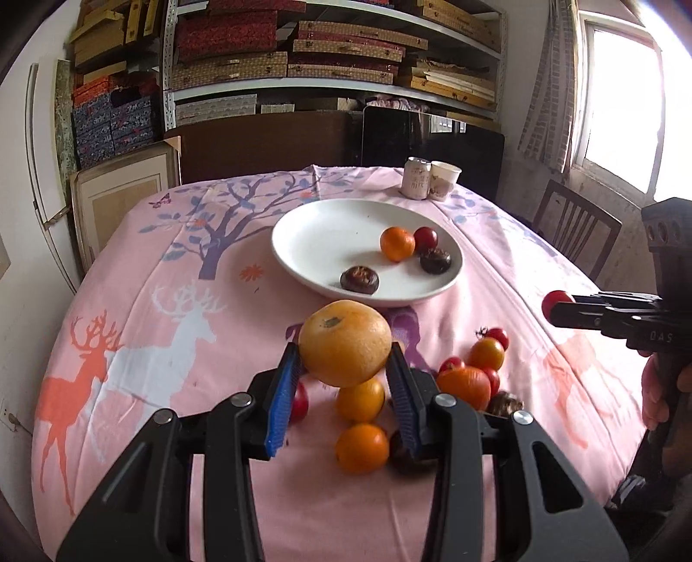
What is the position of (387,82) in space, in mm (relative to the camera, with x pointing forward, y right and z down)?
(1036, 225, -1011)

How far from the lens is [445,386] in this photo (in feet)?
0.55

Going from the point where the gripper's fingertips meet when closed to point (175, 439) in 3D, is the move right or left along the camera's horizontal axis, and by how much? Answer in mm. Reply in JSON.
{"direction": "left", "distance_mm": 48}

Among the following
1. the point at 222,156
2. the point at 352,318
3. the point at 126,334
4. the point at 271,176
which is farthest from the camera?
the point at 222,156

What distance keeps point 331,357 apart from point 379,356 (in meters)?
0.02

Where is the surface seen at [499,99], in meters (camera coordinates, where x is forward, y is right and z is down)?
(1.207, 1.039, -1.225)

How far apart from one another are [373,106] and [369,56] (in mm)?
290

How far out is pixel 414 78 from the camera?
1.00 metres

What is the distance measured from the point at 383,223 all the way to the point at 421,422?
394 millimetres

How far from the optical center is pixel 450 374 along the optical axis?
0.567 ft

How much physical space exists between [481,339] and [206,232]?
419 millimetres

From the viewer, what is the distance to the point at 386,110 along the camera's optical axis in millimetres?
1045

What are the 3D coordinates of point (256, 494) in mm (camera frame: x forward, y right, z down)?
(133, -59, 144)

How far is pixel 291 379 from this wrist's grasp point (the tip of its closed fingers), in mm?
36

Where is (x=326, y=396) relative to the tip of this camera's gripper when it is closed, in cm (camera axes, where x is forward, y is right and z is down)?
(7.3, -1.2, 5.6)

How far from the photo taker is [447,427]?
6.6 cm

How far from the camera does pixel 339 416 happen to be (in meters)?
0.19

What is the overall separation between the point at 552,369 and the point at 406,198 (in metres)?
0.46

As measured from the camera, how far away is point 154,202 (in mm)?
495

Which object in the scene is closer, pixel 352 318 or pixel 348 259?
pixel 352 318

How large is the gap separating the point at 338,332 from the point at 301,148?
1214 millimetres

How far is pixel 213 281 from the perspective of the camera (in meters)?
0.30

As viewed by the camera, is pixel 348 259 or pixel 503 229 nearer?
pixel 348 259

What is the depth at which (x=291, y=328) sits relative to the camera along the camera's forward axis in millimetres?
256

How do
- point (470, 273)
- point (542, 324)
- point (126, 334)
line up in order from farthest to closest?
1. point (470, 273)
2. point (542, 324)
3. point (126, 334)

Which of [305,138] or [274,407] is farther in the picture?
[305,138]

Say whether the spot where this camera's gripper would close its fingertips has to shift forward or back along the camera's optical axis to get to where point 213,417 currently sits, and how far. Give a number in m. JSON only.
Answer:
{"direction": "back", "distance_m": 0.066}
